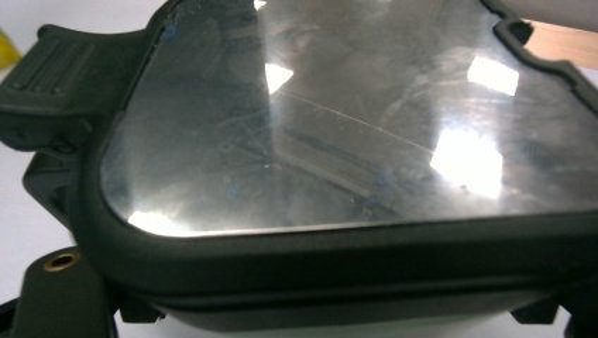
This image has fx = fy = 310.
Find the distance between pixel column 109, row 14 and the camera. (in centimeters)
Looks like 26.5 cm.
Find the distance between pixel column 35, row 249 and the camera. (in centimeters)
Looks like 13.8 cm.
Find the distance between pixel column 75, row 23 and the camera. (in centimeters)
Looks like 26.0 cm.
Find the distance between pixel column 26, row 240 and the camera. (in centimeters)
Looks like 14.2 cm.
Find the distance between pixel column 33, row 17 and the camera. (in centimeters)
Looks like 26.9 cm.
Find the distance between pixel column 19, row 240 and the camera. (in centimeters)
Looks like 14.2 cm.
